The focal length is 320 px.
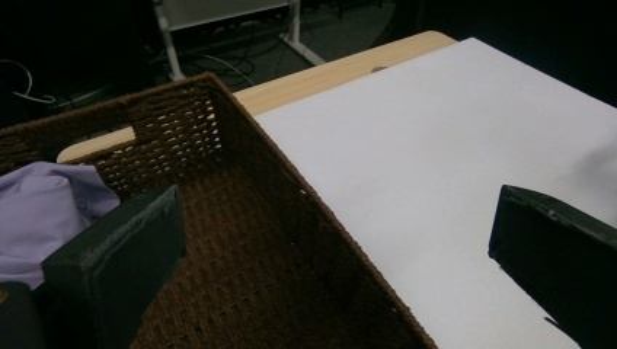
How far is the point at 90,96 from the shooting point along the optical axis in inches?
60.46

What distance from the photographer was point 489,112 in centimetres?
51.5

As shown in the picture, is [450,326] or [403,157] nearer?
[450,326]

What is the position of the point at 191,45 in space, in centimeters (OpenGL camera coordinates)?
(-71.1, 78.3, -190.7)

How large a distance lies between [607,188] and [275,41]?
1.903 m

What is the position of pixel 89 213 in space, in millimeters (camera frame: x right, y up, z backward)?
(-214, -37, -306)

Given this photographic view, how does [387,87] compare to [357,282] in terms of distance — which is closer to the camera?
[357,282]

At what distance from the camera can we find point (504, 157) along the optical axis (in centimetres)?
44.8

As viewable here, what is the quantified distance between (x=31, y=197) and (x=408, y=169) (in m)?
0.388

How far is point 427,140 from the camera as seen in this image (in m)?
0.463

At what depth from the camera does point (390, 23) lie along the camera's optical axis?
1610mm

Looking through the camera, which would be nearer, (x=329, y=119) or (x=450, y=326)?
(x=450, y=326)

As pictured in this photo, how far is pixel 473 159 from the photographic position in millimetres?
443

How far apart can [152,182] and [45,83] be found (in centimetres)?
148.4

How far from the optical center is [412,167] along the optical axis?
42.5cm

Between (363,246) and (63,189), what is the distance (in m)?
0.277

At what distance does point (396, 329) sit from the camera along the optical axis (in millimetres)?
194

